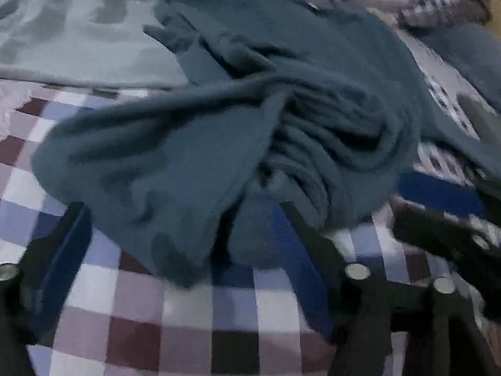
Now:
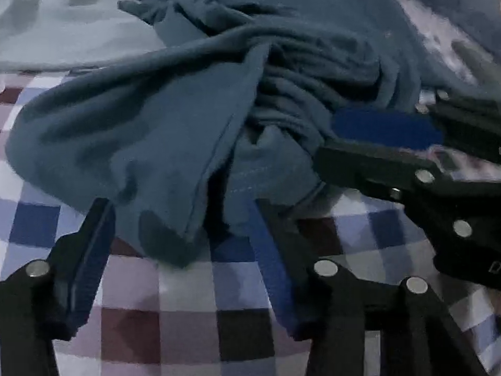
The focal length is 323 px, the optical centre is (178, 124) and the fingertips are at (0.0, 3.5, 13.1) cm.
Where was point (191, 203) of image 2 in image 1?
[201, 233]
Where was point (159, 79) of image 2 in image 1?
[182, 116]
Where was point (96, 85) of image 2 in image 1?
[123, 115]
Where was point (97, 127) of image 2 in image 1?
[121, 154]
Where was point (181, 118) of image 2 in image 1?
[199, 156]
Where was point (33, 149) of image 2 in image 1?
[61, 167]
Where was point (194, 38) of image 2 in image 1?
[216, 77]
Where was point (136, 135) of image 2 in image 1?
[157, 166]
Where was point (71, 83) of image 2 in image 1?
[100, 109]
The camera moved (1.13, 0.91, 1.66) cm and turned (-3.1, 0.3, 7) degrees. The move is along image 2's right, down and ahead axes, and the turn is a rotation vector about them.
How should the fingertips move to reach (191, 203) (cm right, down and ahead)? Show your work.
In image 1: (201, 233)
Lens distortion: too large to triangulate
Depth ≈ 13.4 cm
Right of the camera = (x - centre x) × depth / focal length = (191 - 178) × 13.4 / 323 = 0.5 cm
Down from the camera = (y - centre y) × depth / focal length = (203 - 124) × 13.4 / 323 = 3.3 cm
From the fingertips = (right, down, depth) - fingertips = (0.5, 3.3, 13.4) - (0.0, 3.5, 13.1) = (0.5, -0.2, 0.3) cm
Between the fingers? yes
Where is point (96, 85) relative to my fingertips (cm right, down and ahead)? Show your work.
In image 1: (123, 115)
Lens distortion: too large to triangulate
Depth ≈ 16.6 cm
Right of the camera = (x - centre x) × depth / focal length = (96 - 178) × 16.6 / 323 = -4.2 cm
Down from the camera = (y - centre y) × depth / focal length = (85 - 124) × 16.6 / 323 = -2.0 cm
From the fingertips = (right, down, depth) - fingertips = (-4.2, -2.0, 16.6) - (0.0, 3.5, 13.1) = (-4.2, -5.5, 3.5) cm
Between the fingers? no
